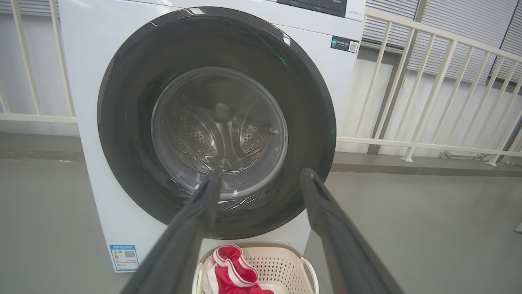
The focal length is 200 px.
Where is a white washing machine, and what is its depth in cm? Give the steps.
Position in the image: (209, 79)
Edges: (80, 135), (335, 135)
Apparent size = 335 - 80 = 255 px
Actual size: about 53.4 cm
Depth = focal length * actual size / apparent size = 200 * 53.4 / 255 = 41.9 cm
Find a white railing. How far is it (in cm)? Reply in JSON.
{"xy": [428, 30], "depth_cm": 124.0}
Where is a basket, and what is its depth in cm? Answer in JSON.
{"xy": [278, 261], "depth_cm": 59.1}
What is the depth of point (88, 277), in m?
0.557
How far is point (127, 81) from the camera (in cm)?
36.2
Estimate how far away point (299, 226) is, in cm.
60.5
